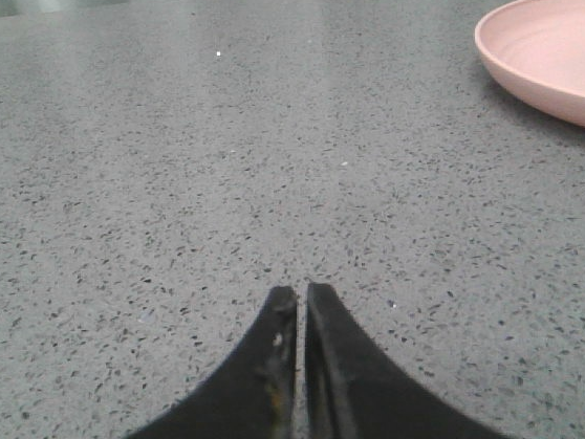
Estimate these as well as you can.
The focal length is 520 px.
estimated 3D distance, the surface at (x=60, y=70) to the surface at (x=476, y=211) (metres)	0.35
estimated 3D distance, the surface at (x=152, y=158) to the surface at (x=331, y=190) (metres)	0.10
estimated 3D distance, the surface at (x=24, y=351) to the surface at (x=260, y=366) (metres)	0.13
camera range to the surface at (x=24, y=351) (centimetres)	18
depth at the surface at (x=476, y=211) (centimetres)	21
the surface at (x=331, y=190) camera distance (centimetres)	24
